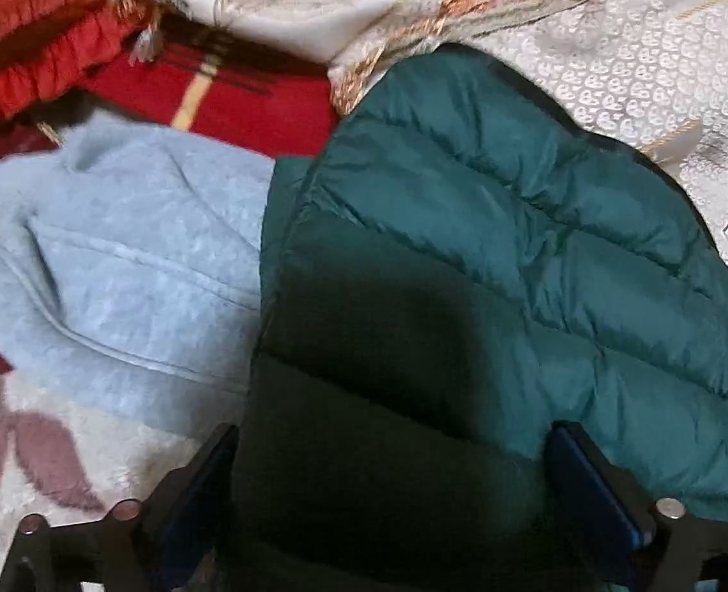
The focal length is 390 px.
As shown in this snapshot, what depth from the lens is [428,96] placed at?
4.56 inches

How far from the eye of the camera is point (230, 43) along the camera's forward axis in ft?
0.697

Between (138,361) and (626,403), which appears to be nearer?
(626,403)

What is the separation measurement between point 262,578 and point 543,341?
0.311ft

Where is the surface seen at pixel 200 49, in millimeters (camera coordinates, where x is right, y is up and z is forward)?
(-113, 166, 210)

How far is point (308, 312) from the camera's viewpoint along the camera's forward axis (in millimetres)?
94

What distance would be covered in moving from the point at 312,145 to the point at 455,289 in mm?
160

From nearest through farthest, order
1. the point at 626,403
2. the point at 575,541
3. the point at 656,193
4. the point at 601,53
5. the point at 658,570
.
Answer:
the point at 658,570 → the point at 575,541 → the point at 626,403 → the point at 656,193 → the point at 601,53

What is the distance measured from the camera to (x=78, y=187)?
13.7 centimetres

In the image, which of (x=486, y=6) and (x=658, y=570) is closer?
(x=658, y=570)

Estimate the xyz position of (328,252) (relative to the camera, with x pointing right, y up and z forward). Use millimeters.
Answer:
(-9, 11, 102)

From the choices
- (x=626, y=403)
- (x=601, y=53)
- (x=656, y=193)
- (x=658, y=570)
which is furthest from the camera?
(x=601, y=53)

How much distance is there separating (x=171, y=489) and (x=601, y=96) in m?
0.273

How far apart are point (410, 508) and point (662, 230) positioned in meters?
0.129

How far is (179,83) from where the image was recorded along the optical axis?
0.700 ft

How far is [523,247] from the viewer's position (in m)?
0.113

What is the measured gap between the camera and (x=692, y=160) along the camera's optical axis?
0.722 feet

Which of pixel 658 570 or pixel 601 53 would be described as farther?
pixel 601 53

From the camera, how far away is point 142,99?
8.26 inches

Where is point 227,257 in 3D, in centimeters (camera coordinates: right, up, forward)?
(-5.6, 1.6, 15.3)

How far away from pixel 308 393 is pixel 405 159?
7.1 centimetres

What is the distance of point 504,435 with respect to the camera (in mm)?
91

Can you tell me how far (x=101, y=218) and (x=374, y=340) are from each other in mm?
131
